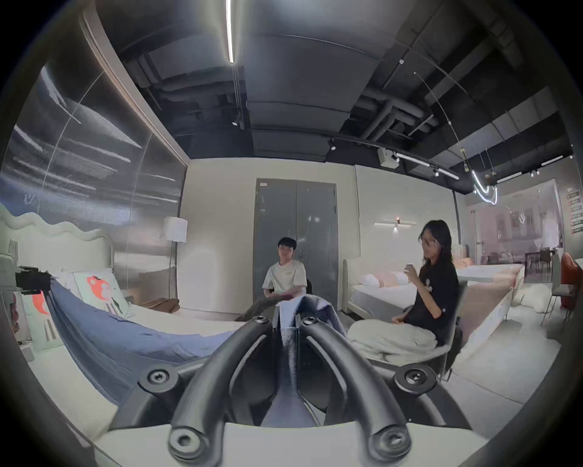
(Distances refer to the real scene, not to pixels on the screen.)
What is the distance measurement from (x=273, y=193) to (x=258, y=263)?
1.215m

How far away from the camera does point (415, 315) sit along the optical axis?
803mm

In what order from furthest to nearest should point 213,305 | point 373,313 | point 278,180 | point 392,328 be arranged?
point 278,180
point 213,305
point 373,313
point 392,328

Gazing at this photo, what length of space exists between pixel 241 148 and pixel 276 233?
1771 millimetres

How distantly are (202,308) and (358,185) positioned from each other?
3.646m

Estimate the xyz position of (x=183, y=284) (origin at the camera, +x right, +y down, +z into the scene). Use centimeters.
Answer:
(-186.6, 86.1, 253.1)

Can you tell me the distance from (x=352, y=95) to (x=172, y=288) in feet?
12.345

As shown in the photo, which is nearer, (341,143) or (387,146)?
(387,146)

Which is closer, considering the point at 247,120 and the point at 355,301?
the point at 247,120

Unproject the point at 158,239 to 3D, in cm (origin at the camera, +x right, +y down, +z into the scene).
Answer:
(-194.1, 7.1, 203.1)

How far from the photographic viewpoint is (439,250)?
2.520ft

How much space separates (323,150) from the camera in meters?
2.743

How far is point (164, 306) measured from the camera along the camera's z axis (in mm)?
1421

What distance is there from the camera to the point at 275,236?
9.315 ft

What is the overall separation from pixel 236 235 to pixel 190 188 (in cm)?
127.2

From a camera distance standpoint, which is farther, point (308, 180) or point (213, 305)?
point (308, 180)

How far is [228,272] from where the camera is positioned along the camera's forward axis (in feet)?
8.716

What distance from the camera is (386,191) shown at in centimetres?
319.5

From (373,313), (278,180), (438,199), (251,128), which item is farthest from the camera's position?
(438,199)

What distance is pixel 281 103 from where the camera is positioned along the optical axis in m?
1.704

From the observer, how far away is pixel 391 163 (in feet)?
10.399

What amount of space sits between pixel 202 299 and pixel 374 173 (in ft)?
13.368

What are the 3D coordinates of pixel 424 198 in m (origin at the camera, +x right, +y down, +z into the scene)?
(3.205, -0.857, 3.310)
